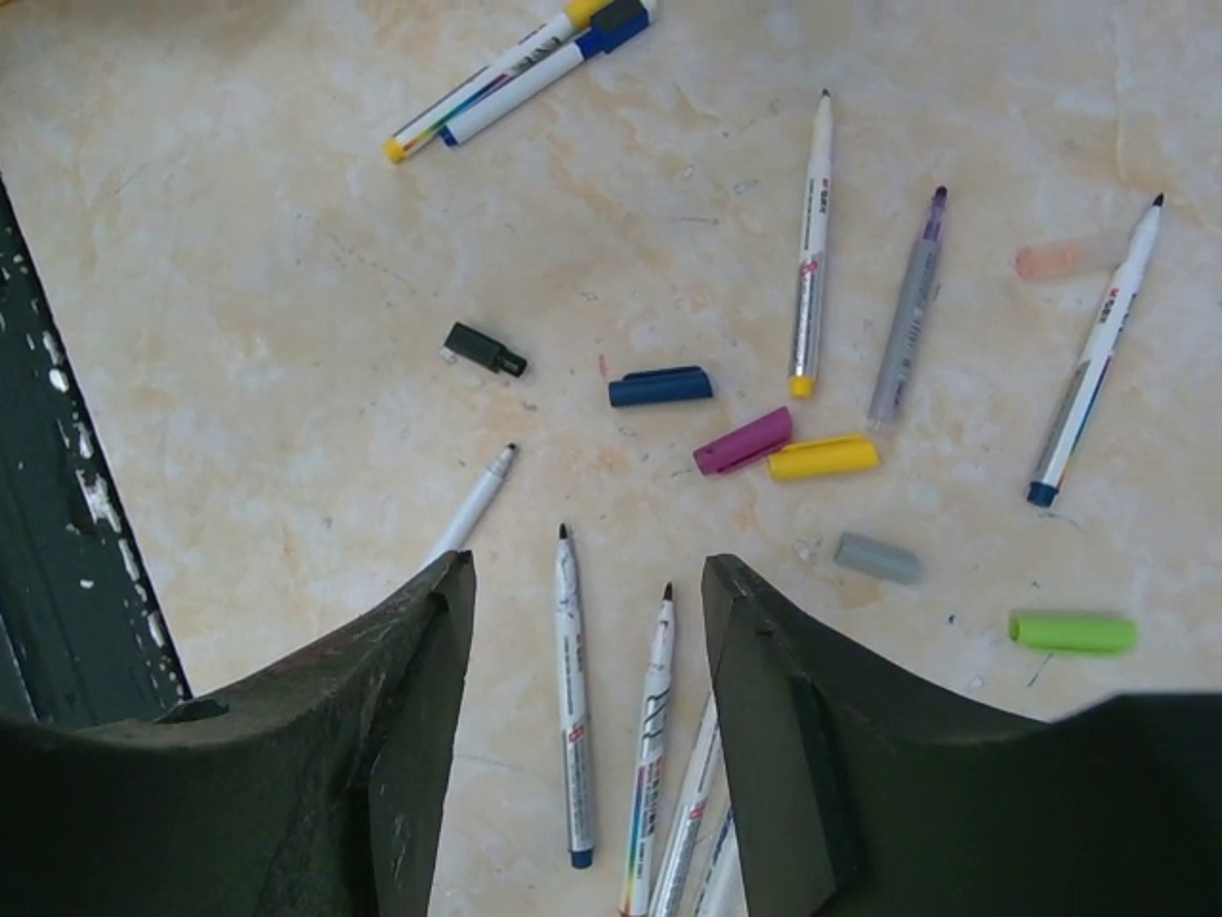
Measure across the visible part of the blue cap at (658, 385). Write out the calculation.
Real size ≈ 4.0 cm
Edge pixels: (610, 391), (709, 380)
Size in the image = sqrt((709 - 610)^2 + (391 - 380)^2) = 100 px
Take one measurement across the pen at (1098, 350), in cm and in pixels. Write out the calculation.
Real size ≈ 13.6 cm
Edge pixels: (1036, 505), (1162, 196)
Size in the image = sqrt((1162 - 1036)^2 + (505 - 196)^2) = 334 px
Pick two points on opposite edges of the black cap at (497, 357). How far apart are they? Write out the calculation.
Real size ≈ 3.5 cm
Edge pixels: (449, 333), (524, 371)
Size in the image = sqrt((524 - 449)^2 + (371 - 333)^2) = 84 px
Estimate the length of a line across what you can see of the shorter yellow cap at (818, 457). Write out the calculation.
Real size ≈ 4.1 cm
Edge pixels: (770, 464), (874, 449)
Size in the image = sqrt((874 - 770)^2 + (464 - 449)^2) = 105 px
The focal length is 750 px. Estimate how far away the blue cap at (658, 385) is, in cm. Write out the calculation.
Depth = focal length * real size / size in the image = 750 * 4.0 / 100 = 30.0 cm
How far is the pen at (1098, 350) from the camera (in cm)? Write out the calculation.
Depth = focal length * real size / size in the image = 750 * 13.6 / 334 = 30.5 cm
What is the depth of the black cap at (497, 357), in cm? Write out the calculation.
Depth = focal length * real size / size in the image = 750 * 3.5 / 84 = 31.2 cm
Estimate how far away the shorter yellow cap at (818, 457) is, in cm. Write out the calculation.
Depth = focal length * real size / size in the image = 750 * 4.1 / 105 = 29.3 cm
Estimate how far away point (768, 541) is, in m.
0.303
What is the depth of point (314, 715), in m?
0.072
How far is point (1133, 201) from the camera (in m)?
0.301
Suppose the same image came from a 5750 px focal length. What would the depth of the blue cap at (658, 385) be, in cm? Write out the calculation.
Depth = focal length * real size / size in the image = 5750 * 4.0 / 100 = 230.0 cm
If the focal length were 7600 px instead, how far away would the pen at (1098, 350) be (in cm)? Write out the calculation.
Depth = focal length * real size / size in the image = 7600 * 13.6 / 334 = 309.5 cm
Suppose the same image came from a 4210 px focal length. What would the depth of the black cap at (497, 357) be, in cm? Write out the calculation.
Depth = focal length * real size / size in the image = 4210 * 3.5 / 84 = 175.4 cm
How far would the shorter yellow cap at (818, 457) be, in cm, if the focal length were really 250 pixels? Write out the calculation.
Depth = focal length * real size / size in the image = 250 * 4.1 / 105 = 9.8 cm
